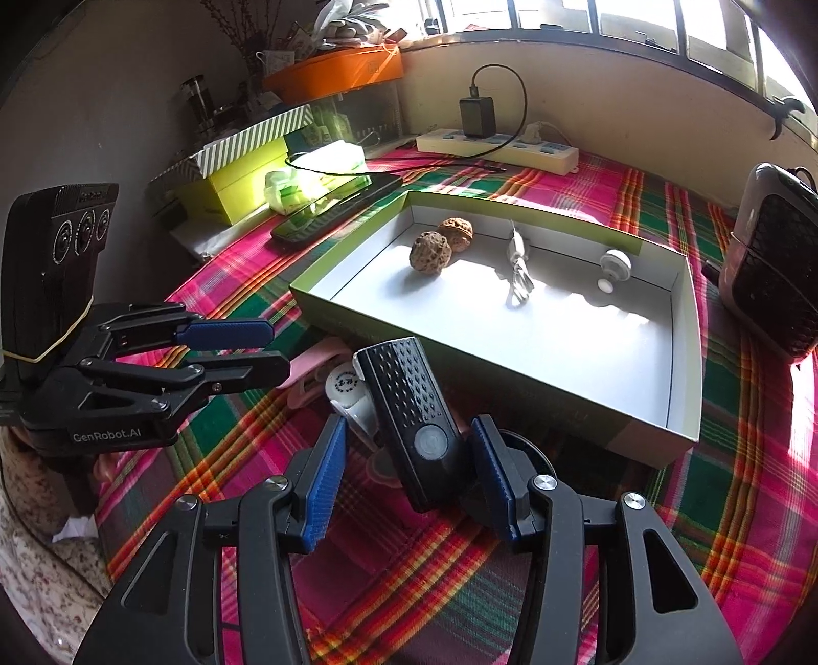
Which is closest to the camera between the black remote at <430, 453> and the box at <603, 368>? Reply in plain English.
The black remote is closer.
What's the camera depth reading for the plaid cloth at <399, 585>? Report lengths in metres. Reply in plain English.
That's 0.108 meters.
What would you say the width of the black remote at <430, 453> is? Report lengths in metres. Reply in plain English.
About 0.027 meters across.
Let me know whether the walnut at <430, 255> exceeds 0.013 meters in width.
yes
